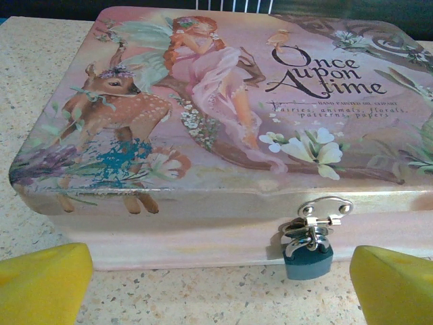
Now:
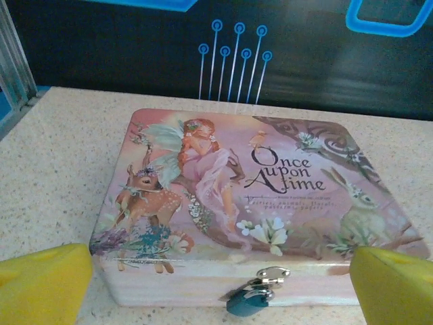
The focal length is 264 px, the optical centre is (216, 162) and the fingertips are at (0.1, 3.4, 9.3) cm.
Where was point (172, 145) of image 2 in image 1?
[155, 43]
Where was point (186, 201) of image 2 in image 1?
[177, 108]
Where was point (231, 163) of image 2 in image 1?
[244, 63]
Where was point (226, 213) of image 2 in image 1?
[242, 123]
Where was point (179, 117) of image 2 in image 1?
[167, 14]
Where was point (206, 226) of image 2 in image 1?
[210, 140]
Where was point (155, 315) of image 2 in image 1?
[145, 280]
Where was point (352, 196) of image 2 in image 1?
[428, 101]
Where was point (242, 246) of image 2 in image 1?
[272, 167]
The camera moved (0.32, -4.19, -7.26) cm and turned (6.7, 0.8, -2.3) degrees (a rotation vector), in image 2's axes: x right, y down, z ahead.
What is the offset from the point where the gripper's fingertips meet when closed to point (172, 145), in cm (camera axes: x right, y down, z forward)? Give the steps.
In image 1: (155, 43)
Lens distortion: small
With the camera's turn undone = (155, 43) rotated by (-6.7, -0.8, 2.3) degrees = (158, 76)
Disparity in y = 76 - 145 = -69 px
Pixels from centre = 76 - 162 = -86 px
Depth = (focal length * move down - pixels from centre * move ahead) / disparity = (264 * (-4.19) - (-86) * (-7.26)) / (-69) = (-1106.16 - 624.36) / (-69) = -1730.52 / (-69) = 25.1 cm
Right of the camera = (x - centre x) * depth / focal length = (172 - 216) * 25.1 / 264 = -4.2 cm
Down from the camera = (y - centre y) * depth / focal length = (145 - 162) * 25.1 / 264 = -1.6 cm
Offset = (right, down, depth) - fingertips = (-4.2, -1.6, 25.1) - (0.1, 3.4, 9.3) = (-4.3, -5.0, 15.8) cm
Is that point where the fingertips would close? no
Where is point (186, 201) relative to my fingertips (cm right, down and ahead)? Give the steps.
In image 1: (177, 108)
Lens distortion: small
With the camera's turn undone = (177, 108) rotated by (-6.7, -0.8, 2.3) degrees = (175, 138)
Disparity in y = 138 - 201 = -63 px
Pixels from centre = 138 - 162 = -24 px
Depth = (focal length * move down - pixels from centre * move ahead) / disparity = (264 * (-4.19) - (-24) * (-7.26)) / (-63) = (-1106.16 - 174.24) / (-63) = -1280.4 / (-63) = 20.3 cm
Right of the camera = (x - centre x) * depth / focal length = (186 - 216) * 20.3 / 264 = -2.3 cm
Down from the camera = (y - centre y) * depth / focal length = (201 - 162) * 20.3 / 264 = 3.0 cm
Offset = (right, down, depth) - fingertips = (-2.3, 3.0, 20.3) - (0.1, 3.4, 9.3) = (-2.4, -0.4, 11.0) cm
Is that point where the fingertips would close? no
